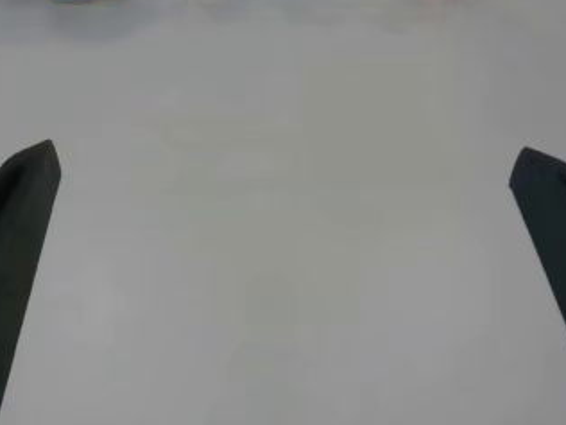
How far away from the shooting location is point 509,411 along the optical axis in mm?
247

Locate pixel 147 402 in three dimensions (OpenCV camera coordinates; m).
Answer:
(-0.056, 0.078, 0.238)

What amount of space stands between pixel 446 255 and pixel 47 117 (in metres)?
0.256

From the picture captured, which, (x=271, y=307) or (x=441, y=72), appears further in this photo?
(x=441, y=72)

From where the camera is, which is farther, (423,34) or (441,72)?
(423,34)

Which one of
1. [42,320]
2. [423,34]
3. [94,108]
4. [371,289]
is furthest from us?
[423,34]

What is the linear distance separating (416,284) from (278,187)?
3.63 inches

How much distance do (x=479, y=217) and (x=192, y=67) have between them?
0.219m

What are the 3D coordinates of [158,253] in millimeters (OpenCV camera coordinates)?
(-63, 21, 291)

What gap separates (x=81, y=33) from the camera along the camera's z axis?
17.01 inches

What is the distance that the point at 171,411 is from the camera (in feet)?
0.776

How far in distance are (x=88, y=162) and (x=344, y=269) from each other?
162 mm

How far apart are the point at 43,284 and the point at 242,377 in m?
0.108

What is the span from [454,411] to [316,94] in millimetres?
223

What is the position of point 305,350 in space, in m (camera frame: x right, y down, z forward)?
(0.009, 0.061, 0.259)

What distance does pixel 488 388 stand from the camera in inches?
9.98

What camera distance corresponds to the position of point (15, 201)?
4.05 inches

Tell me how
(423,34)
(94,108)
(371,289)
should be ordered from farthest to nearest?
(423,34), (94,108), (371,289)

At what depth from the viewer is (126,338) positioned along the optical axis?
0.257 m

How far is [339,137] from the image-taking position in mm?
362

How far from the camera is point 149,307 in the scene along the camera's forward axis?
10.61 inches

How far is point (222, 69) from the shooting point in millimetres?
407
